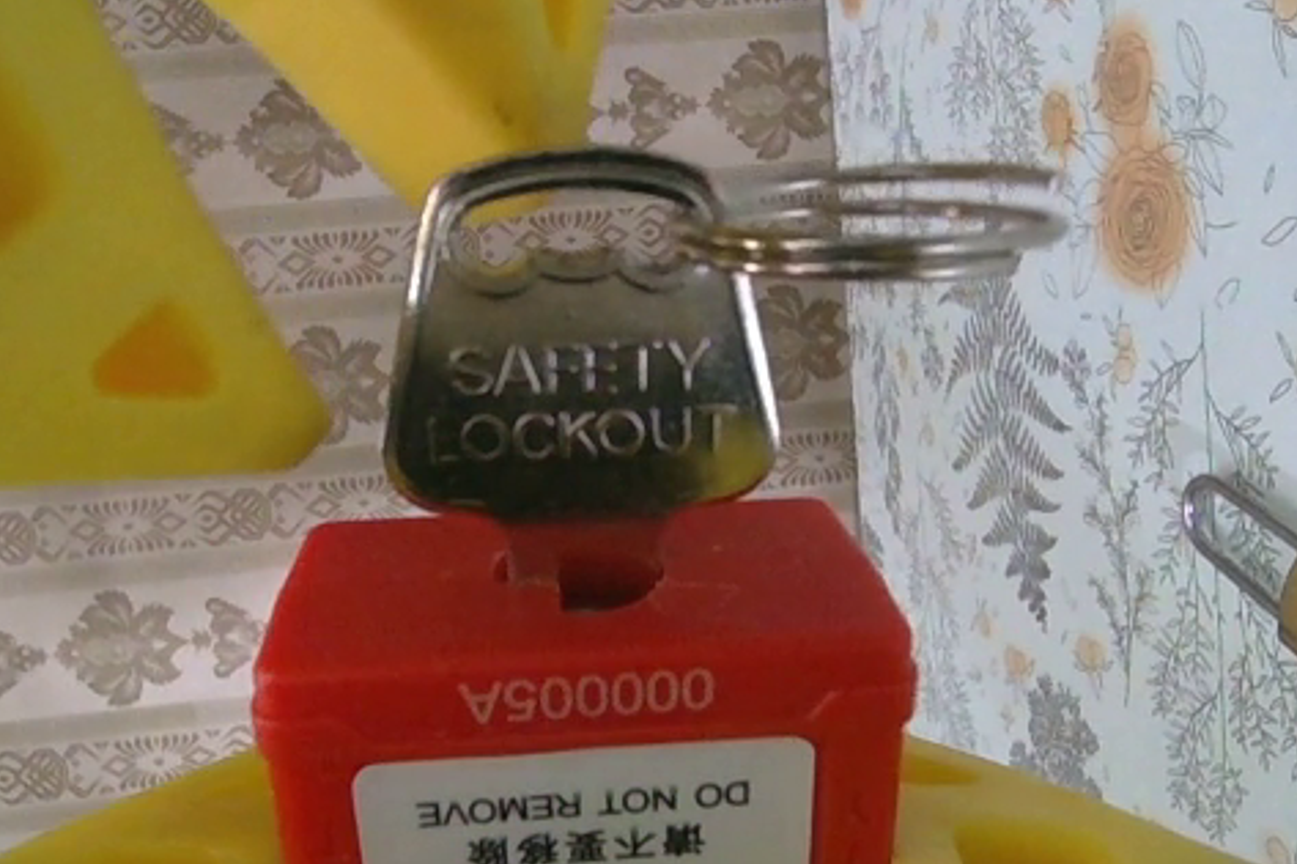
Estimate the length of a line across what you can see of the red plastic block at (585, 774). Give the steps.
Actual size: about 3.7 cm
Edges: (272, 774), (898, 774)
Size in pixels = 898 - 272 = 626 px
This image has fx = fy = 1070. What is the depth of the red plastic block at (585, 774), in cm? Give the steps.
Distance = focal length * actual size / size in pixels = 1070 * 3.7 / 626 = 6.3 cm
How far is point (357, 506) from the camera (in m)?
0.623
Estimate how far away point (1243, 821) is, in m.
0.296
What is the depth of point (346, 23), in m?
0.069
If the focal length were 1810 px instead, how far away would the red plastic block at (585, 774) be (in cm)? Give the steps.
Distance = focal length * actual size / size in pixels = 1810 * 3.7 / 626 = 10.7 cm
